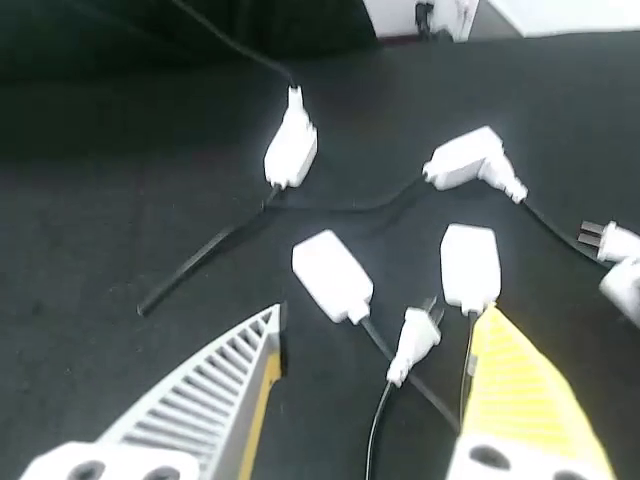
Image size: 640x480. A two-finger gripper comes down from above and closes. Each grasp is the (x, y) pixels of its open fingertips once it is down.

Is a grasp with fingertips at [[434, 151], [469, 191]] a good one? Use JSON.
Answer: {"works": true}

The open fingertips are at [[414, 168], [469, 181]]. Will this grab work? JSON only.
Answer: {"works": false, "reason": "slips"}

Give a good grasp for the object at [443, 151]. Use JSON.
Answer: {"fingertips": [[451, 132], [483, 202]]}

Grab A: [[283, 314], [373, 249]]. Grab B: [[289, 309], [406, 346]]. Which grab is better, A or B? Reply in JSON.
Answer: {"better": "A", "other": "slips"}

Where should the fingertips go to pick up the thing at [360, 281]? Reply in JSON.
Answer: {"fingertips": [[298, 308], [370, 267]]}

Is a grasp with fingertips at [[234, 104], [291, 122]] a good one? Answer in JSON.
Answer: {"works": false, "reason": "finger_hits_object"}

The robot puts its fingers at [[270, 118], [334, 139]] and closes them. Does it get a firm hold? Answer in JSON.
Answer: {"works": true}

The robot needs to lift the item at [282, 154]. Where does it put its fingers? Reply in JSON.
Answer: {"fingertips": [[276, 117], [317, 152]]}

